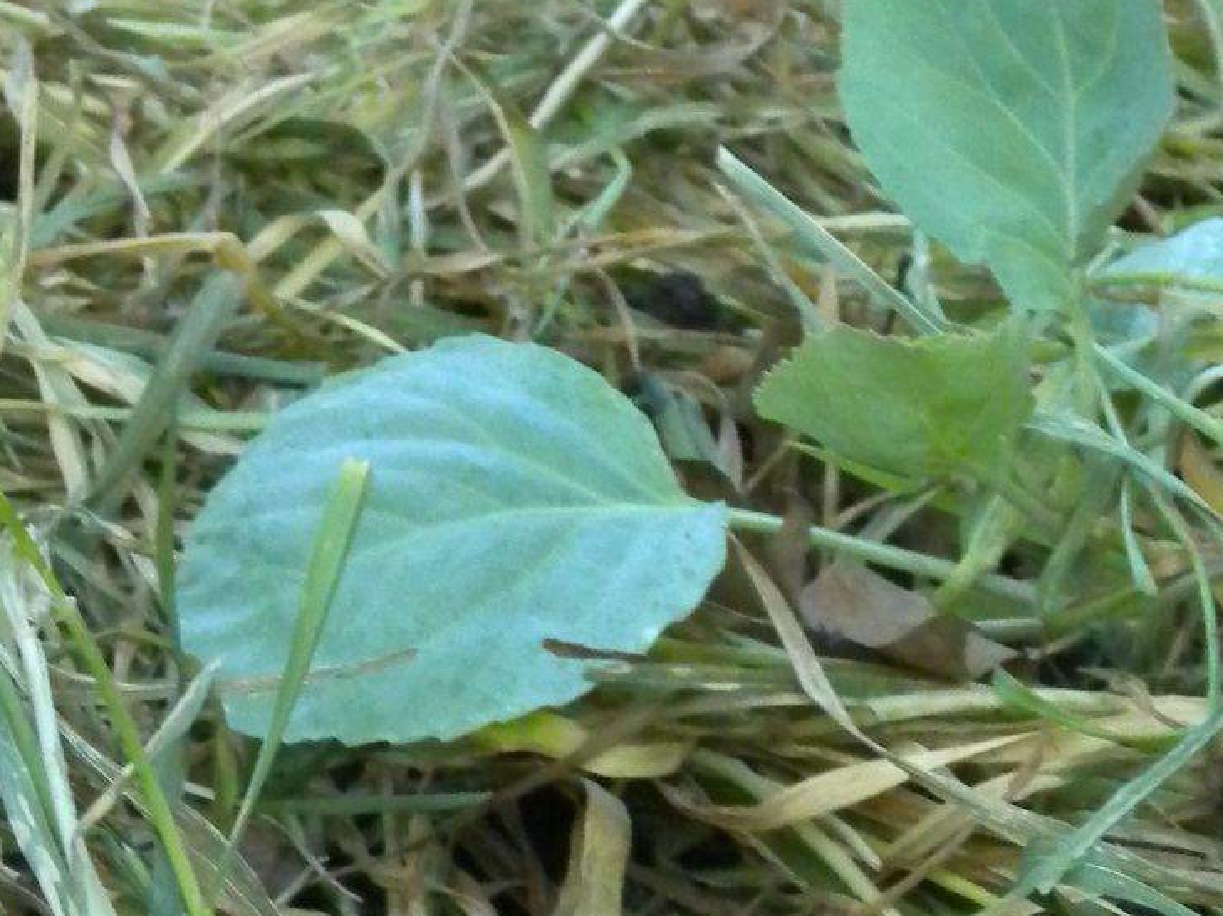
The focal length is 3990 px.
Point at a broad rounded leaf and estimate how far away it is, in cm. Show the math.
Pixel: (445, 547)
Endpoints: (185, 614), (717, 505)
Size in the image = sqrt((717 - 185)**2 + (614 - 505)**2) = 543 px
Actual size ~ 5.9 cm
Distance = focal length * actual size / size in the image = 3990 * 5.9 / 543 = 43.4 cm
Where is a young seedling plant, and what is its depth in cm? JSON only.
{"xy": [1049, 433], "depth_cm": 44.2}
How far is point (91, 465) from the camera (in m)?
0.455
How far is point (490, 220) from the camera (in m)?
0.496
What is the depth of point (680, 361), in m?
0.482
